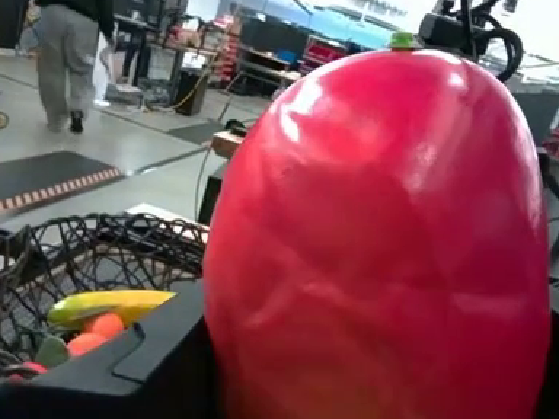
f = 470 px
### Along the viewing direction, how far away is the mango @ (376, 234), in cm? Use a full sentence.
From the lens, the mango @ (376, 234) is about 6.6 cm away.

### depth from camera for point (192, 60)
Measure in cm. Use a full sentence.
Point (192, 60) appears at a camera distance of 571.5 cm.

### Compute the depth of point (270, 186) in camera coordinates. Measure in cm. Use a full sentence.
Point (270, 186) has a depth from the camera of 7.3 cm.

### Tell me the distance from the viewpoint to point (242, 182). Measure in cm. Use a full sentence.
Judging by eye, point (242, 182) is 7.8 cm from the camera.

### Point (323, 239) — depth, in cm? Use a full sentence.
The distance between the lens and point (323, 239) is 6.8 cm.

### Could you estimate how far point (431, 104) is from the camera, in cm? Use a full sentence.
The z-distance from the camera to point (431, 104) is 7.1 cm.

